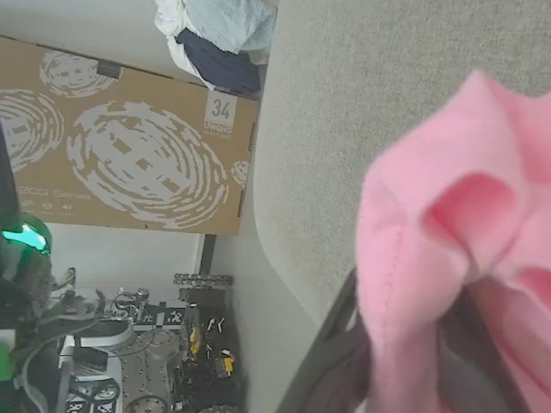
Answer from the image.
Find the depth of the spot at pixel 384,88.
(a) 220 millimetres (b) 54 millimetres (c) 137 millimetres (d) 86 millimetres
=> (a)
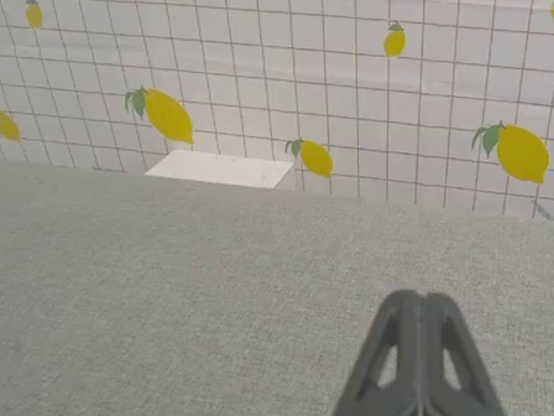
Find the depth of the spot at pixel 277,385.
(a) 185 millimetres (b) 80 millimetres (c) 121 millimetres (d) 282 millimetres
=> (d)
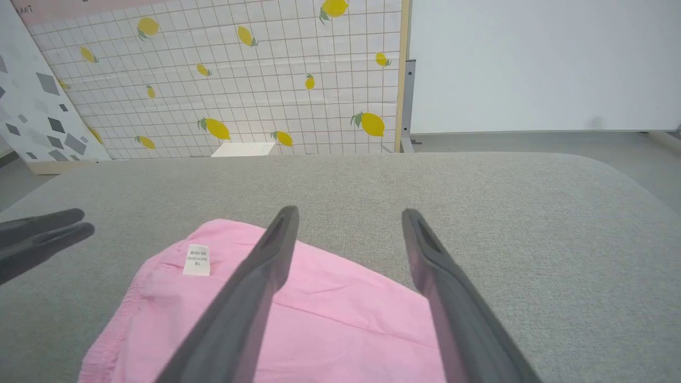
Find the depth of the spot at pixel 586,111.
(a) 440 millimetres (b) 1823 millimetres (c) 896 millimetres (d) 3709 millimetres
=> (c)
